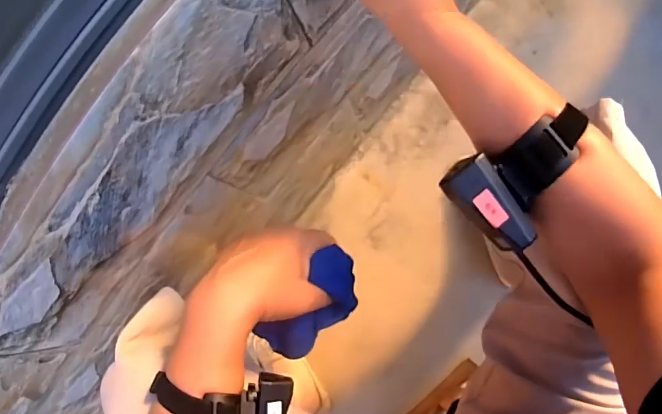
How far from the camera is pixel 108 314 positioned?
0.481 meters

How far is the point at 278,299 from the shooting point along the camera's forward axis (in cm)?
38.8

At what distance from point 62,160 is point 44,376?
0.288m

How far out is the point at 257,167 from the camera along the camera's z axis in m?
0.561

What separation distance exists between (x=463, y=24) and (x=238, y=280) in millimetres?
249

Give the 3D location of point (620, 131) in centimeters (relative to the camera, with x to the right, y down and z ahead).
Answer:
(23.6, -6.2, 34.4)

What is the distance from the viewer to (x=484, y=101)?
29.3 cm

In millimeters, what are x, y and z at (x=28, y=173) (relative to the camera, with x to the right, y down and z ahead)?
(-203, -23, 282)

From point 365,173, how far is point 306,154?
0.204 m

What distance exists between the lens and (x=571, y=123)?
287mm

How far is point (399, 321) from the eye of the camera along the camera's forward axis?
0.814 meters

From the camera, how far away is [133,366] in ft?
1.304

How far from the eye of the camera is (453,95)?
30.9 cm

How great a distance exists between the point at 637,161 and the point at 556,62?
0.556 meters

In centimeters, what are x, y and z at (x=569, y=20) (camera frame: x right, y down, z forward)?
(46.1, -36.2, 81.3)

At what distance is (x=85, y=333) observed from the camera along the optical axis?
45.6cm

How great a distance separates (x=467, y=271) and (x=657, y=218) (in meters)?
0.558
